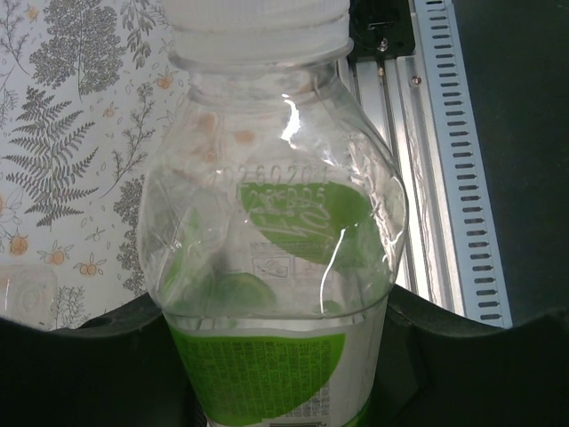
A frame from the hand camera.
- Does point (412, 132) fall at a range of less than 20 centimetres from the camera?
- no
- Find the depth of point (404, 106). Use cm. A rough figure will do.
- The range from the camera to point (404, 106) is 35 centimetres.
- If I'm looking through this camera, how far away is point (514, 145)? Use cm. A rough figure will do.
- The distance from the camera to point (514, 145) is 34 centimetres.
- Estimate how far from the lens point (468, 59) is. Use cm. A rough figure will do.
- The picture puts point (468, 59) at a depth of 36 centimetres.
